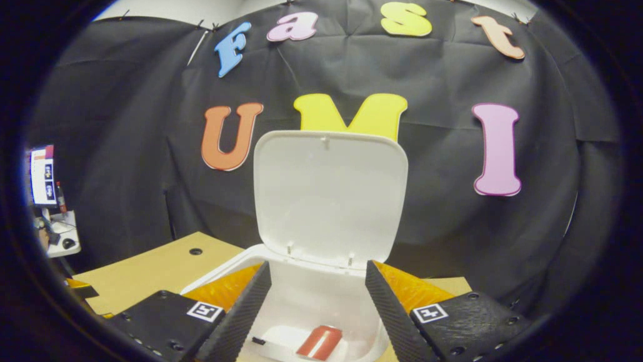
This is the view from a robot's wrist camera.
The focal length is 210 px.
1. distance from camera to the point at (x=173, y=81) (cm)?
74.1 centimetres
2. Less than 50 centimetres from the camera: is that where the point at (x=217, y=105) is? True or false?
false
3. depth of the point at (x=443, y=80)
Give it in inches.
17.4 inches
